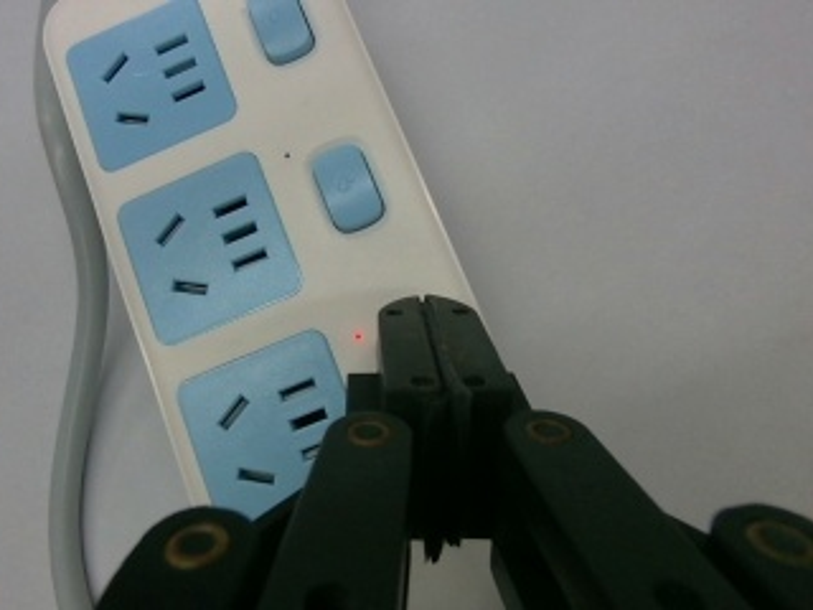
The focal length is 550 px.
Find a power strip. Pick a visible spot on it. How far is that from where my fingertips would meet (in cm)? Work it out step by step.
Where the fingertips would meet: pixel (425, 341), depth ≈ 11.4 cm
Power strip: pixel (273, 227), depth ≈ 11.9 cm
Ahead = object depth - fingertip depth = 11.9 - 11.4 = 0.5 cm
Right of the fingertips ≈ -3.2 cm
Down from the fingertips ≈ -2.4 cm
Distance = sqrt(ahead^2 + right^2 + down^2) = sqrt(0.5^2 + (-3.2)^2 + (-2.4)^2) = 4.0 cm
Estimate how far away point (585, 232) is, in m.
0.14
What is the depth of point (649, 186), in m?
0.14
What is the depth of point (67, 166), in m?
0.13
